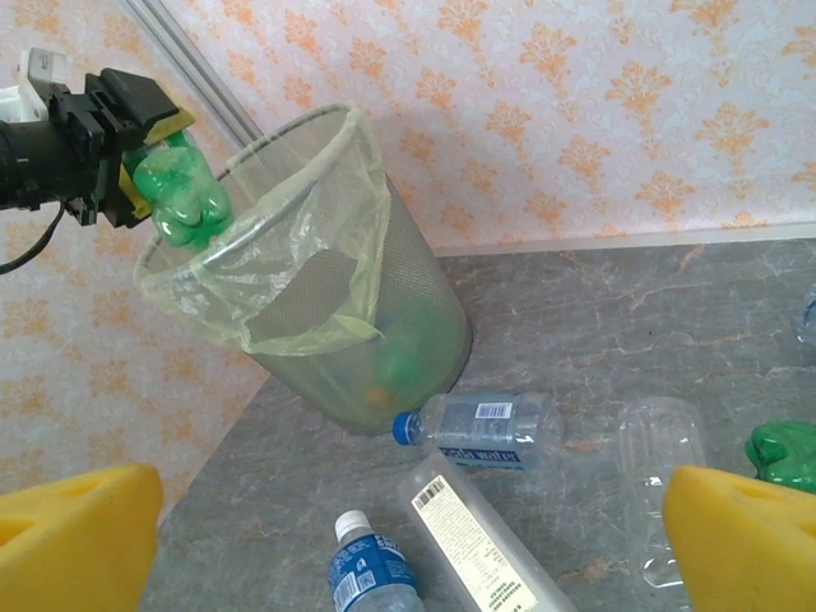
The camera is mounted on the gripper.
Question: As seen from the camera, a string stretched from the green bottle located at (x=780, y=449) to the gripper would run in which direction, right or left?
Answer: left

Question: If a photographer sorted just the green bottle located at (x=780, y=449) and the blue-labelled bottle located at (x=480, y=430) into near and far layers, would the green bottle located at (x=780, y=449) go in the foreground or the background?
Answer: the foreground

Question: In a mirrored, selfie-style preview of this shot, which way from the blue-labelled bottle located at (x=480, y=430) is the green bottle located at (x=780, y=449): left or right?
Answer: left

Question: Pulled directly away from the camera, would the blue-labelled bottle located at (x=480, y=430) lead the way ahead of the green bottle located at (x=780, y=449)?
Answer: yes

